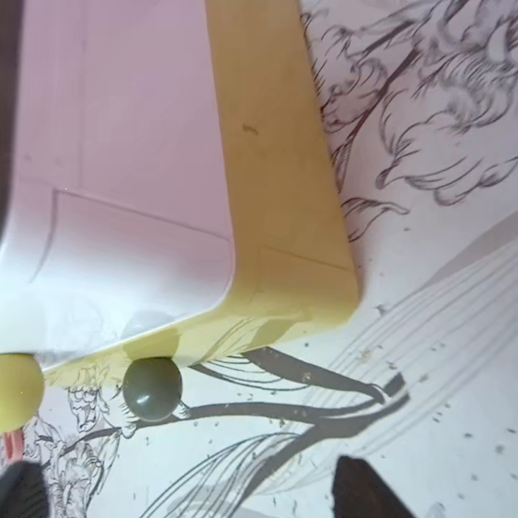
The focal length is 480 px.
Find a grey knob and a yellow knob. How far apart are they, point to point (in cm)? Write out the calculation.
Grey knob: pixel (152, 387), depth ≈ 21.9 cm
Yellow knob: pixel (4, 401), depth ≈ 17.8 cm
Offset in the image plane ≈ 5.3 cm
Depth offset = 21.9 - 17.8 = 4.1 cm
Straight-line distance = √(offset in the image plane² + depth offset²) = √(5.3² + 4.1²) = 6.7 cm
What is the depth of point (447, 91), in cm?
18.4
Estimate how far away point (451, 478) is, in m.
0.159
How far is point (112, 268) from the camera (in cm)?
11.8
